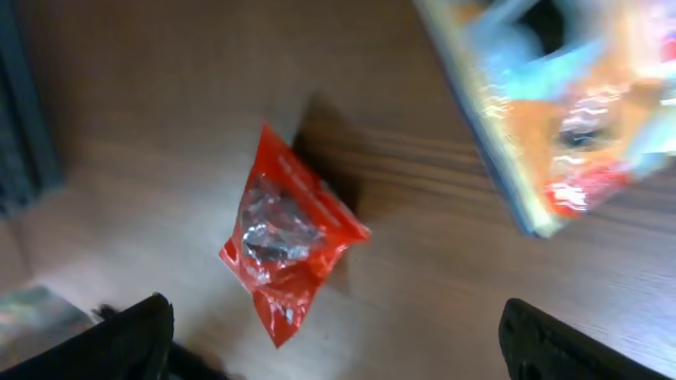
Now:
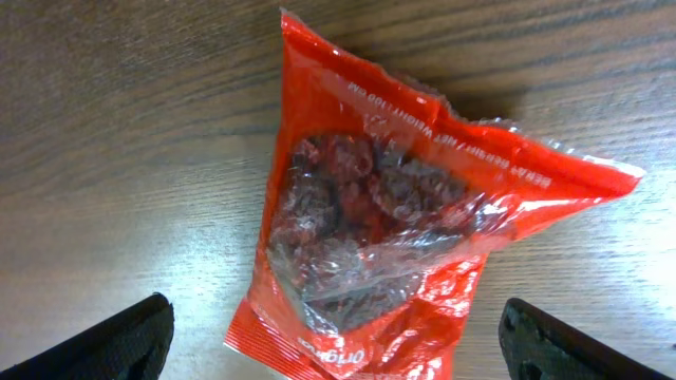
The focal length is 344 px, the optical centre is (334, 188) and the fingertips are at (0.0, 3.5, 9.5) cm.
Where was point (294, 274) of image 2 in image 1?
[244, 228]
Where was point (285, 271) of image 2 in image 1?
[242, 227]
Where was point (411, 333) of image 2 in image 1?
[294, 275]
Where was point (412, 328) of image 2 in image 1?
[296, 273]
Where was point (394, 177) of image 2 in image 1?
[283, 202]
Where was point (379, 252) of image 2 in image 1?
[276, 231]
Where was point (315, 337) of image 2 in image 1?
[247, 260]
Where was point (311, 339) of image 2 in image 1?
[246, 261]
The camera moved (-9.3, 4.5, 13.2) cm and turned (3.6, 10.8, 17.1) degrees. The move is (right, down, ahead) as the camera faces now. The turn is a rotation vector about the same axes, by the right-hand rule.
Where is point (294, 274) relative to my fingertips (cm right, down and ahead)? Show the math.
Match in image 1: (244, 228)
Lens distortion: small
With the camera's turn undone = (244, 228) rotated by (-3.6, -10.8, -17.1) degrees = (191, 290)
Shift in x = 191 - 294 = -103 px
Pixels from centre = 191 - 334 = -143 px
Depth = (focal length × move right - pixels from centre × move ahead) / shift = (344 × (-9.3) - (-143) × 13.2) / (-103) = (-3199.2 - (-1887.6)) / (-103) = -1311.6 / (-103) = 12.7 cm
Right of the camera = (x - centre x) × depth / focal length = (294 - 334) × 12.7 / 344 = -1.5 cm
Down from the camera = (y - centre y) × depth / focal length = (274 - 188) × 12.7 / 344 = 3.2 cm
Offset = (right, down, depth) - fingertips = (-1.5, 3.2, 12.7) - (0.0, 3.5, 9.5) = (-1.5, -0.3, 3.2) cm
Between the fingers? no
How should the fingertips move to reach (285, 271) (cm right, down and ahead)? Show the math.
Match in image 1: (242, 227)
Lens distortion: small
With the camera's turn undone = (242, 227) rotated by (-3.6, -10.8, -17.1) degrees = (188, 290)
Shift in x = 188 - 285 = -97 px
Pixels from centre = 188 - 334 = -146 px
Depth = (focal length × move right - pixels from centre × move ahead) / shift = (344 × (-9.3) - (-146) × 13.2) / (-97) = (-3199.2 - (-1927.2)) / (-97) = -1272 / (-97) = 13.1 cm
Right of the camera = (x - centre x) × depth / focal length = (285 - 334) × 13.1 / 344 = -1.9 cm
Down from the camera = (y - centre y) × depth / focal length = (271 - 188) × 13.1 / 344 = 3.2 cm
Offset = (right, down, depth) - fingertips = (-1.9, 3.2, 13.1) - (0.0, 3.5, 9.5) = (-1.9, -0.3, 3.6) cm
Between the fingers? no
